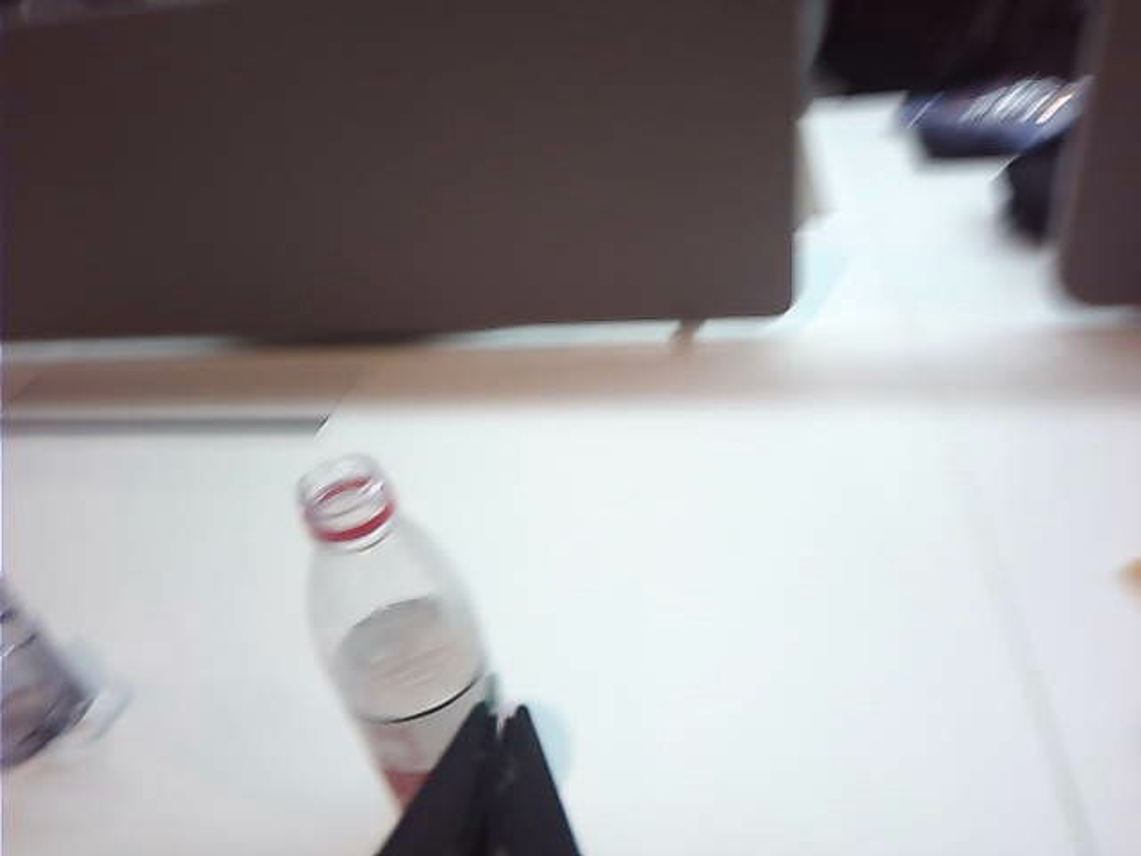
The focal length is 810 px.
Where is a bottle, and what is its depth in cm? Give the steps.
Position in the image: (398, 642)
Opposite edges: (321, 657), (460, 587)
Size in the image = √((460 - 321)² + (657 - 587)²) = 156 px
Actual size ≈ 5.9 cm
Depth = focal length × actual size / size in the image = 810 × 5.9 / 156 = 30.6 cm
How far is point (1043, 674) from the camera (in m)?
0.441
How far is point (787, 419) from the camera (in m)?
0.656
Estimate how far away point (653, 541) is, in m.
0.562
